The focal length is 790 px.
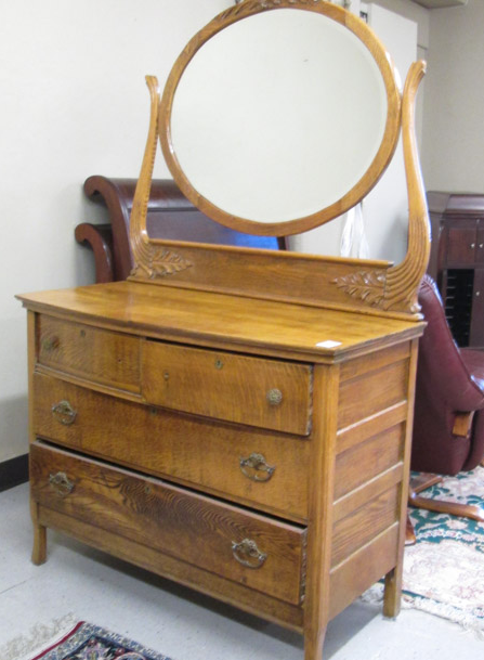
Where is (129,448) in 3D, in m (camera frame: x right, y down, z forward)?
(-0.31, 0.33, 2.17)

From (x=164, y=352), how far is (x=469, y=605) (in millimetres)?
1158

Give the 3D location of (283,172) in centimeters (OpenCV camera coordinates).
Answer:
(12, -46, 230)

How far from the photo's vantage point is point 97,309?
7.21 feet

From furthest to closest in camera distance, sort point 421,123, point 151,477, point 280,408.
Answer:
point 421,123 → point 151,477 → point 280,408

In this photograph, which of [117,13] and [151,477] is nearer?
[151,477]

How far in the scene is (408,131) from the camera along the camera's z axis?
2.05 m

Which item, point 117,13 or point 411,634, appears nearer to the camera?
point 411,634

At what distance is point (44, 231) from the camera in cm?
308

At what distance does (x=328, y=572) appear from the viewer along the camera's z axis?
6.10 feet

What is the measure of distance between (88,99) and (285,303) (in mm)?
1454

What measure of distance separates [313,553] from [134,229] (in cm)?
122

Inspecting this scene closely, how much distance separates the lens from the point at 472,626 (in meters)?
2.16

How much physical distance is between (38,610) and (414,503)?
141 cm

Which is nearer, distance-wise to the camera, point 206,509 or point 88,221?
point 206,509

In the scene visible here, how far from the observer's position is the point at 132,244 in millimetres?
2558

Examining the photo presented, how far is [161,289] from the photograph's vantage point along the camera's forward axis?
2.47 meters

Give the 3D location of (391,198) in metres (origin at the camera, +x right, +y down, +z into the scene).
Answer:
(0.82, -0.72, 4.33)

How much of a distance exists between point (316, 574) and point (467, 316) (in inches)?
125

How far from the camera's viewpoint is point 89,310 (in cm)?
218

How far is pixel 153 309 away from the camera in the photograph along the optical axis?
2188 mm

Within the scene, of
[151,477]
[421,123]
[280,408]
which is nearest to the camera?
[280,408]

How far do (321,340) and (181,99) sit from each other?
1.09 metres
